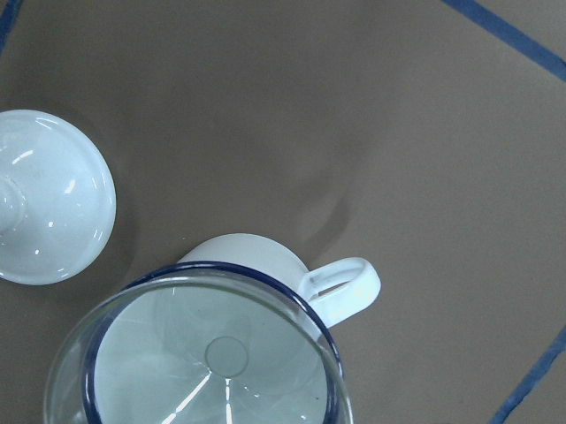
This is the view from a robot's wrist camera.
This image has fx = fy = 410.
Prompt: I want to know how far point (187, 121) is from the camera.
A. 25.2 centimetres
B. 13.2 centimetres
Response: A

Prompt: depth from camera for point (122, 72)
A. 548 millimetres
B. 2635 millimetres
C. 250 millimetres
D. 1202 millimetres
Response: C

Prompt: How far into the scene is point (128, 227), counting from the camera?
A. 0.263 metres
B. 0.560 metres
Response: A

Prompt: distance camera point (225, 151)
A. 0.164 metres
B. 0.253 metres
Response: B

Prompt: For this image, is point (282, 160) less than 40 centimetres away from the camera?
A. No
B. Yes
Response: B

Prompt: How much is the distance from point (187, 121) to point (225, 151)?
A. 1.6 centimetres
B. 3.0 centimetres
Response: B

